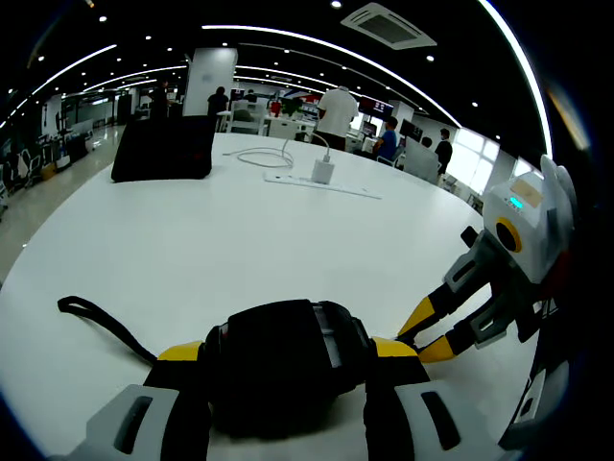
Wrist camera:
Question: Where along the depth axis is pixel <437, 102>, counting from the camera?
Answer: 130.1in.

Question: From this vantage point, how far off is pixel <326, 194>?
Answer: 16.4in.

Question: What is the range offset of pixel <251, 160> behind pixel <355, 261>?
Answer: 10.0in.

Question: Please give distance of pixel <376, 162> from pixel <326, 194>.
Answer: 31.9in.

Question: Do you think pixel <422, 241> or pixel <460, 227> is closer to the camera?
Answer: Pixel <422, 241>.

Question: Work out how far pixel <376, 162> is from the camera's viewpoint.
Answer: 40.3in.

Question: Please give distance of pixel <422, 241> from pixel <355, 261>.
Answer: 8.2in.

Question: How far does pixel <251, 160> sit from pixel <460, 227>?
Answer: 28.9in.

